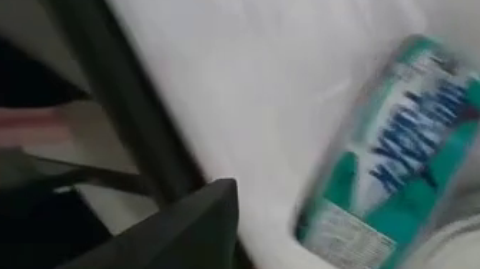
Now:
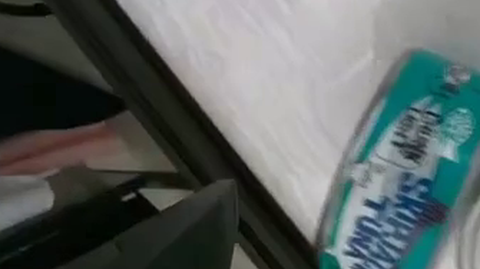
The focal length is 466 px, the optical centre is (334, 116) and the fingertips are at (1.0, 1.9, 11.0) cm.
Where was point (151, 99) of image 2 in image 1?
[124, 95]
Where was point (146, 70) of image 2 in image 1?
[123, 65]
